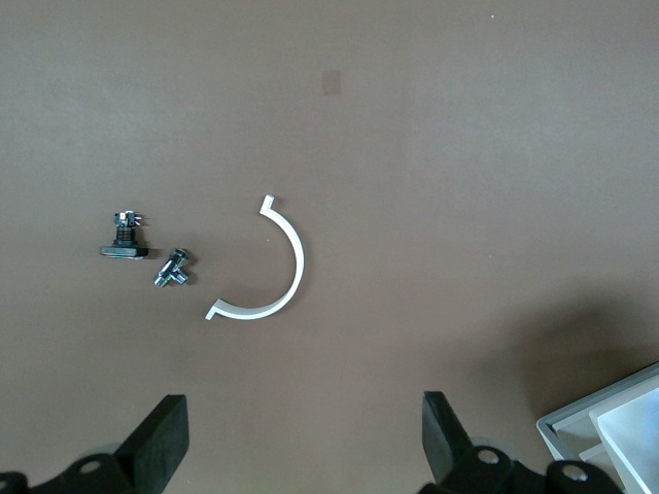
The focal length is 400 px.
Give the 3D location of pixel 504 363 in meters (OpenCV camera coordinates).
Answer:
(0.249, 0.163, 0.576)

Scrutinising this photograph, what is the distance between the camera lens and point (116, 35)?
0.506 meters

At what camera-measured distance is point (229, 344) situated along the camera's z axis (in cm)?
58.1

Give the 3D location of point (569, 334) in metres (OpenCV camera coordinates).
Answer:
(0.339, 0.119, 0.565)

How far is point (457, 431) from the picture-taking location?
0.390 feet

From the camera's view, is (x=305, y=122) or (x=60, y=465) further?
(x=60, y=465)

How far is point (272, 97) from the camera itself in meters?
0.515

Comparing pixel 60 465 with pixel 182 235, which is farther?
pixel 60 465

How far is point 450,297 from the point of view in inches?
22.03

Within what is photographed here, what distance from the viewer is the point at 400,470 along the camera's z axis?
2.012 ft

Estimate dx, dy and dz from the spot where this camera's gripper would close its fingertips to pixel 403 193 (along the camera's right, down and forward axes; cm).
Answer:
(10.4, -13.9, 37.0)

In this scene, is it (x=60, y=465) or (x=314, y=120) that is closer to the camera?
(x=314, y=120)

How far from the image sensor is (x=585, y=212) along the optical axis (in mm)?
532

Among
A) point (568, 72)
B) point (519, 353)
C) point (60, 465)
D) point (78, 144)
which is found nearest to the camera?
point (568, 72)

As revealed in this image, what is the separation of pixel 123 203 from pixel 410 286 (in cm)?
41.3

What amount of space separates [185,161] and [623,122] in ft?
1.881

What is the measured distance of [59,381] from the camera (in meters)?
0.599

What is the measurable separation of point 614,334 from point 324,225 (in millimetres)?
440

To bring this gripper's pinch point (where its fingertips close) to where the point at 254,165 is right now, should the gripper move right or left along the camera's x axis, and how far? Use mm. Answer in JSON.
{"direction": "left", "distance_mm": 93}

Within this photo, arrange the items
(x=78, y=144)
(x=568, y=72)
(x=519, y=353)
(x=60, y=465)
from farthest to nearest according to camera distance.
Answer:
(x=60, y=465) > (x=519, y=353) > (x=78, y=144) > (x=568, y=72)

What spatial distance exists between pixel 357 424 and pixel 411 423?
3.17 inches

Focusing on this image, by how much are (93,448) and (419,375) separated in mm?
518

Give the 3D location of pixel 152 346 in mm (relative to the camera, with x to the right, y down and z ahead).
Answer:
(-265, 140, 585)

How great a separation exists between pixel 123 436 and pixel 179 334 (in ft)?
0.647

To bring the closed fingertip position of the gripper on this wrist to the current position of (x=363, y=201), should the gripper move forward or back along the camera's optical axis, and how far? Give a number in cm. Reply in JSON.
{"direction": "forward", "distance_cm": 37.3}

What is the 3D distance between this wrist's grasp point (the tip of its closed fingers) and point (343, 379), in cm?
44.2

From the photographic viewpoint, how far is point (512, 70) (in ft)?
1.644
